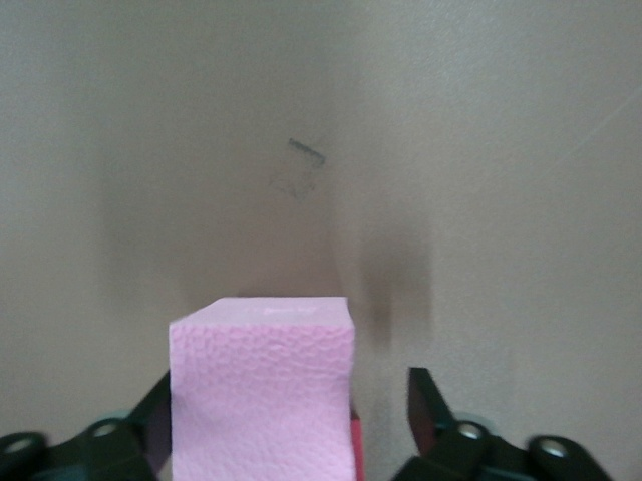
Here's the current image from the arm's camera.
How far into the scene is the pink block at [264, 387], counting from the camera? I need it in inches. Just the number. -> 5.0
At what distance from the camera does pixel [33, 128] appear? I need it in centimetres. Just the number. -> 19.7
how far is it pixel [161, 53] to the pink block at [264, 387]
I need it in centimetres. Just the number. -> 16.7
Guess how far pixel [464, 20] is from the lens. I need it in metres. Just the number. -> 0.180
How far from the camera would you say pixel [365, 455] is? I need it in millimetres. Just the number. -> 187
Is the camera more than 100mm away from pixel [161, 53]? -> yep
